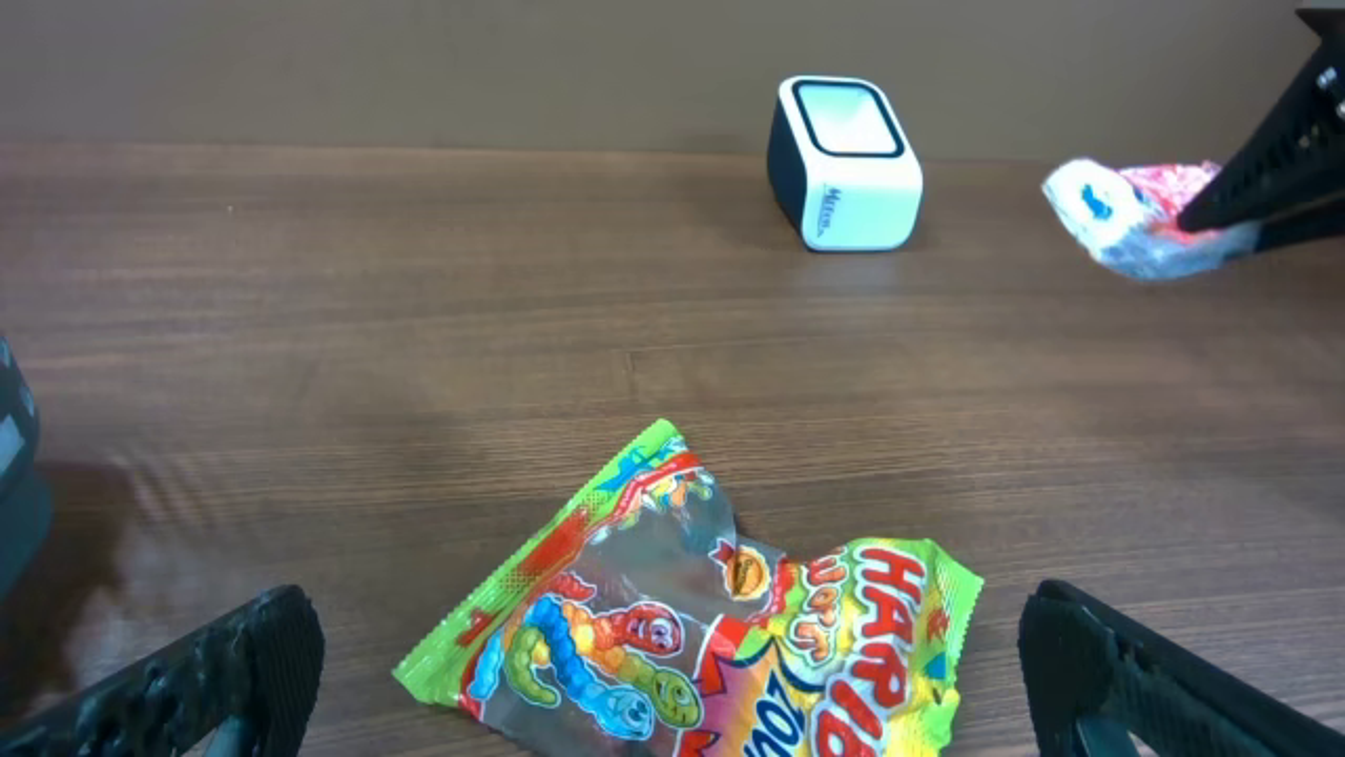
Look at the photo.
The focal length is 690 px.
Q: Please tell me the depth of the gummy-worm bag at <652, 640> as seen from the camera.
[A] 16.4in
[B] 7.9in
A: [B]
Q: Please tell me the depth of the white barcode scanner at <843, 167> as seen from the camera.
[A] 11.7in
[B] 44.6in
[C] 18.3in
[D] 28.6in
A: [C]
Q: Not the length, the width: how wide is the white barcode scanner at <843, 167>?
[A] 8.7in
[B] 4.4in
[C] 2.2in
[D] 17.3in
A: [B]
